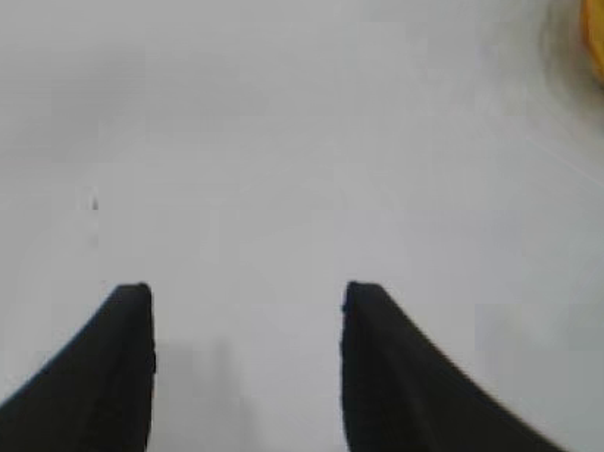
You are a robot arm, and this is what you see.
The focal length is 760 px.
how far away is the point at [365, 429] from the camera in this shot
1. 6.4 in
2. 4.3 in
2.
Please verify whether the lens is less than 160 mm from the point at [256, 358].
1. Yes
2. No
2.
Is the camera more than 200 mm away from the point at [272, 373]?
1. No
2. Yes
2.
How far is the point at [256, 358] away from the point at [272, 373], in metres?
0.010 m
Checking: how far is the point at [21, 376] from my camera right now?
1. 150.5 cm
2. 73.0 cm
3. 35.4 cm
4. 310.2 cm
3.
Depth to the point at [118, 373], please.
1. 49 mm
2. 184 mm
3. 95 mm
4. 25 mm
3.
